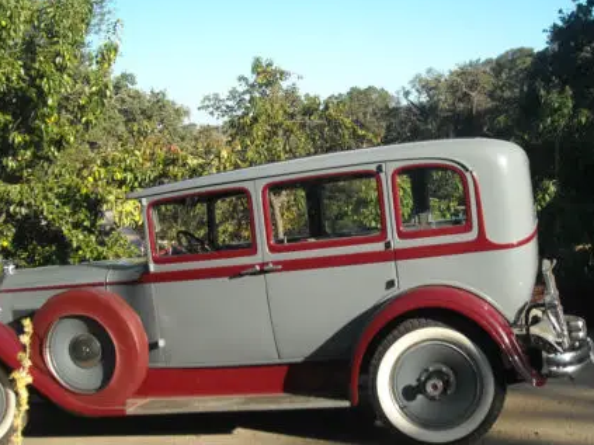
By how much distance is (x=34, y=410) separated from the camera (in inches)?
301

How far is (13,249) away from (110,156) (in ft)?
4.76

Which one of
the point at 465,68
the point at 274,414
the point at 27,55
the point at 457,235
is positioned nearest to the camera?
the point at 457,235

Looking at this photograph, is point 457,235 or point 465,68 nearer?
point 457,235

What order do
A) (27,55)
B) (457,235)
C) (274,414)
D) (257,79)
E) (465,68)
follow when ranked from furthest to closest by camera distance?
(465,68)
(257,79)
(27,55)
(274,414)
(457,235)

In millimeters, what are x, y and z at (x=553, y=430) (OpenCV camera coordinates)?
(1904, 1541, 6080)

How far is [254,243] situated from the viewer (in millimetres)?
6103

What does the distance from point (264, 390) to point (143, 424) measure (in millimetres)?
1435

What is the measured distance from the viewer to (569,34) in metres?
26.1

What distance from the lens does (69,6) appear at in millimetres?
8348

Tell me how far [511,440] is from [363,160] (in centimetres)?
228

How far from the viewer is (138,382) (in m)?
6.14

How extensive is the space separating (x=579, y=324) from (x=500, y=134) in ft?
63.4

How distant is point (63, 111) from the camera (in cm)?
874

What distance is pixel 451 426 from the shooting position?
5.68 metres

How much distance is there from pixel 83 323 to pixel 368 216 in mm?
2318

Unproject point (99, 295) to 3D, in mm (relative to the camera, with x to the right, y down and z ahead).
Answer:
(-1508, 556, 6134)

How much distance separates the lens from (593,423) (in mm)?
6232

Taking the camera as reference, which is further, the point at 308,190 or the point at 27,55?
the point at 27,55

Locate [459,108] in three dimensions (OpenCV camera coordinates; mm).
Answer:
(7584, -5304, 38047)

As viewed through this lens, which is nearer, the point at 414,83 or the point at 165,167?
the point at 165,167

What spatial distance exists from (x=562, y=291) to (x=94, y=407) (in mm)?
7110

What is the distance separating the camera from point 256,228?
20.0ft
